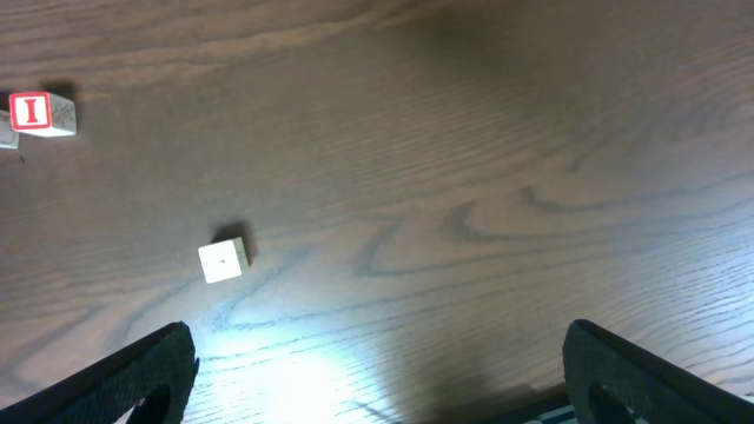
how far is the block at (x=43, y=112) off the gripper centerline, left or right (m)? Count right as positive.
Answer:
-0.269
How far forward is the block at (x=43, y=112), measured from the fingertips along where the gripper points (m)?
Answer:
0.237
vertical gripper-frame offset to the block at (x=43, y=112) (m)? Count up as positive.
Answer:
+0.016
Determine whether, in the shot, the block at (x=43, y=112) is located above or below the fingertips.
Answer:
above
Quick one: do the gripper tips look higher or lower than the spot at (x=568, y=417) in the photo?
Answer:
higher
